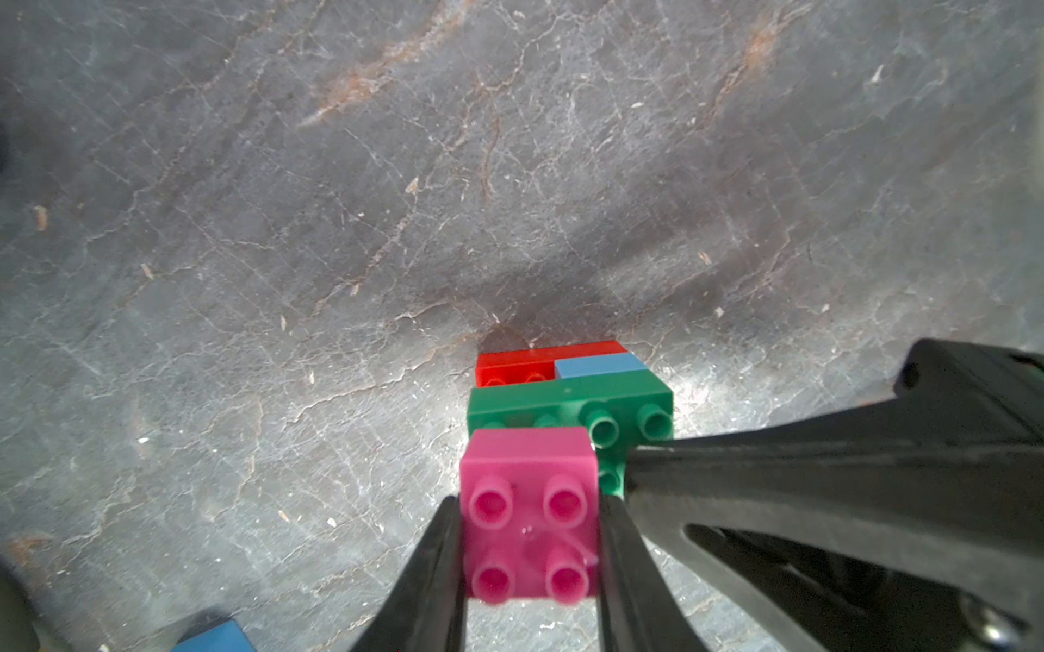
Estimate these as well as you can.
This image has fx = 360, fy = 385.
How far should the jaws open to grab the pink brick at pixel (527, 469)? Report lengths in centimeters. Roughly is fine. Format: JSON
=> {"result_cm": 3}
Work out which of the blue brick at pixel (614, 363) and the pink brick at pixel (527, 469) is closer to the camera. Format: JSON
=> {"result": "pink brick"}
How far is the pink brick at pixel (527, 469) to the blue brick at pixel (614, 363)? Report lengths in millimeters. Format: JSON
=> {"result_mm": 63}
